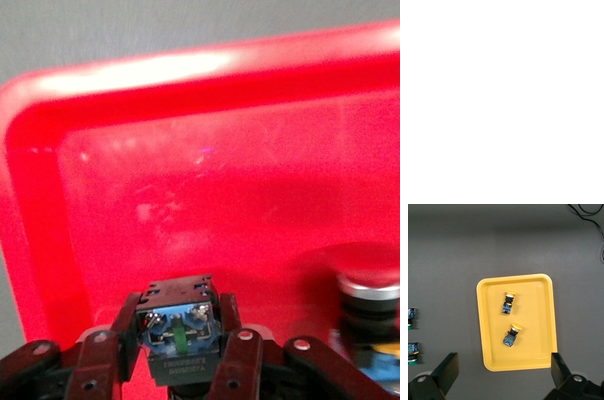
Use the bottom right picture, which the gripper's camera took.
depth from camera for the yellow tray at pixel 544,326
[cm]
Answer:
The camera is 57.5 cm from the yellow tray at pixel 544,326.
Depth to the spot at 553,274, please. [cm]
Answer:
I'd say 56.6 cm.
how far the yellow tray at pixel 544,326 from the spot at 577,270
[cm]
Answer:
About 23.5 cm.
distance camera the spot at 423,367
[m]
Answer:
That's 0.620 m.
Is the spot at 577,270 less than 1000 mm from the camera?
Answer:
yep
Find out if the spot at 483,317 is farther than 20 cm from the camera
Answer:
yep
